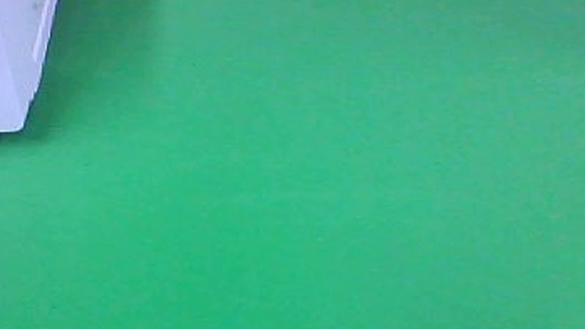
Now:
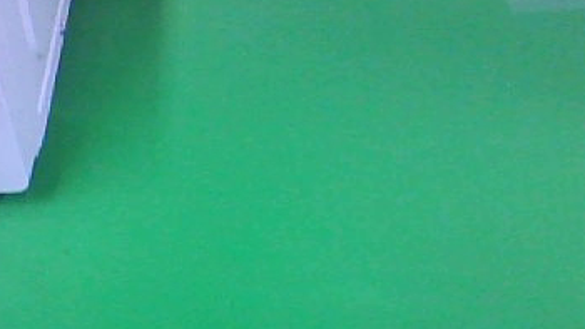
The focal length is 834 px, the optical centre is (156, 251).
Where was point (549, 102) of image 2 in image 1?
[525, 48]
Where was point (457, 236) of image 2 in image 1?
[435, 168]
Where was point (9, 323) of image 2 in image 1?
[5, 251]
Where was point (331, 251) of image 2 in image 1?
[315, 183]
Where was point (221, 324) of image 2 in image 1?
[209, 250]
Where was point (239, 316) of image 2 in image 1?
[226, 242]
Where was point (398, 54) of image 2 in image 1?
[381, 8]
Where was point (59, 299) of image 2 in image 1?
[53, 230]
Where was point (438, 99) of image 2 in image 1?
[419, 47]
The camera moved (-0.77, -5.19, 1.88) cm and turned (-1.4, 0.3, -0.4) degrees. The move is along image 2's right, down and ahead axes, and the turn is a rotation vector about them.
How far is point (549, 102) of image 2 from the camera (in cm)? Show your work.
Match in image 1: (525, 48)
Lens distortion: small
Without the rotation = (525, 48) rotated by (1.4, -0.3, 0.4) degrees = (524, 29)
Disparity in y = 29 - 102 = -73 px
Pixels from centre = 29 - 251 = -222 px
Depth = (focal length * move down - pixels from centre * move ahead) / disparity = (834 * (-5.19) - (-222) * 1.88) / (-73) = (-4328.46 - (-417.36)) / (-73) = -3911.1 / (-73) = 53.6 cm
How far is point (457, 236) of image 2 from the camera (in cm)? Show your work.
Match in image 1: (435, 168)
Lens distortion: small
Without the rotation = (435, 168) rotated by (1.4, -0.3, 0.4) degrees = (432, 149)
Disparity in y = 149 - 236 = -87 px
Pixels from centre = 149 - 251 = -102 px
Depth = (focal length * move down - pixels from centre * move ahead) / disparity = (834 * (-5.19) - (-102) * 1.88) / (-87) = (-4328.46 - (-191.76)) / (-87) = -4136.7 / (-87) = 47.5 cm
